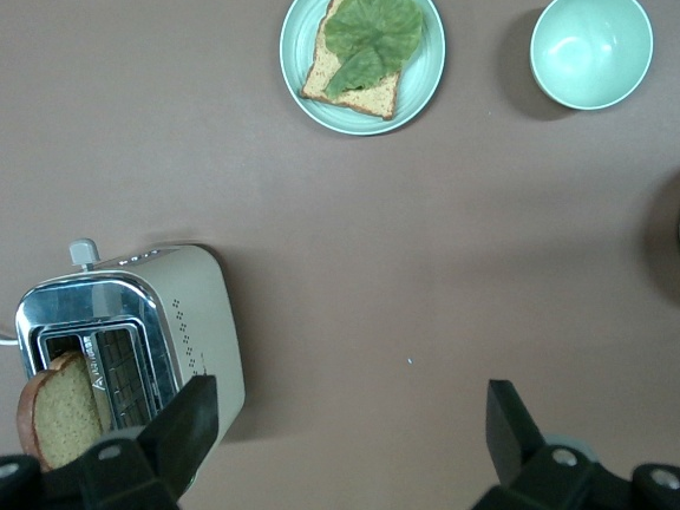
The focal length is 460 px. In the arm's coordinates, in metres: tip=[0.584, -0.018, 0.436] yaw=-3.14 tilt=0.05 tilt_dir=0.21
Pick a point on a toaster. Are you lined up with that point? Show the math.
Toaster: pixel (148, 315)
Where the gripper would land: (388, 246)
Gap right in the image ≈ -0.230 m
Gap up in the image ≈ -0.044 m
Image right, in the arm's axes = (cos(yaw), sin(yaw)) = (cos(-3.14), sin(-3.14)) = (-1.000, -0.002)
Image up, in the arm's axes = (-sin(yaw), cos(yaw)) = (0.002, -1.000)
Move = gap right · image right + gap up · image up = -0.230 · (-1.000, -0.002) + (-0.044) · (0.002, -1.000) = (0.230, 0.044) m
New position = tip + move = (0.584, -0.018) + (0.230, 0.044) = (0.814, 0.026) m
Length of the move = √(0.230² + 0.044²) = 0.234 m
Lined up (within 0.02 m)? 0.234 ≥ 0.02, so no
